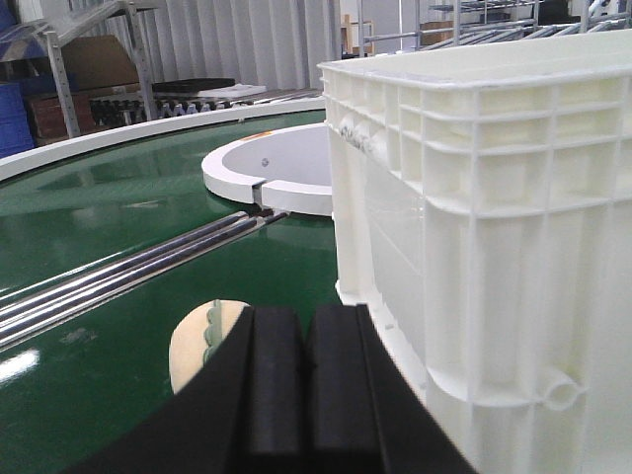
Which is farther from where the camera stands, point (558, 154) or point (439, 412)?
point (439, 412)

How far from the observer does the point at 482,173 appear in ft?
0.618

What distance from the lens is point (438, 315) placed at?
0.729 ft

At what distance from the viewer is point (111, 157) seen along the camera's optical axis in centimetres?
127.1

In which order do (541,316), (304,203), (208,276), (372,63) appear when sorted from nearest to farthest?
(541,316)
(372,63)
(208,276)
(304,203)

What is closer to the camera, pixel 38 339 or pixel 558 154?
pixel 558 154

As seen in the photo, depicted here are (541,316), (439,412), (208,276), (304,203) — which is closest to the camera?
(541,316)

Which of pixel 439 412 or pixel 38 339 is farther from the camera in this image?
pixel 38 339

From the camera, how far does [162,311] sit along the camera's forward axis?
0.494 m

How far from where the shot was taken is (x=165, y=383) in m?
0.386

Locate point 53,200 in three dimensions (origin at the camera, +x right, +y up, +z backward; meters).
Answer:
(-0.470, 0.027, -0.927)

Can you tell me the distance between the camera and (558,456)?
233 mm

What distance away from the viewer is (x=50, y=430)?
0.351 meters

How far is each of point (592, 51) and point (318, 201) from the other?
359 millimetres

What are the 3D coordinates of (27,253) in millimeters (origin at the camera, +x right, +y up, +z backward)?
(-382, -53, -681)

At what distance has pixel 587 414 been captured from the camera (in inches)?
8.93

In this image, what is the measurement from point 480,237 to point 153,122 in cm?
149.8

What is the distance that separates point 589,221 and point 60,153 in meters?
1.341

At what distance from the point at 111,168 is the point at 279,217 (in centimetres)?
60.9

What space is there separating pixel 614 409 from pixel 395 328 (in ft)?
0.577

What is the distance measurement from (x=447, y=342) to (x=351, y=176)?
0.229 m

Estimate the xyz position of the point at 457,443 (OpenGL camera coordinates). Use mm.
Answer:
(75, -111, -237)

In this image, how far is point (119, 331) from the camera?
46.6 cm
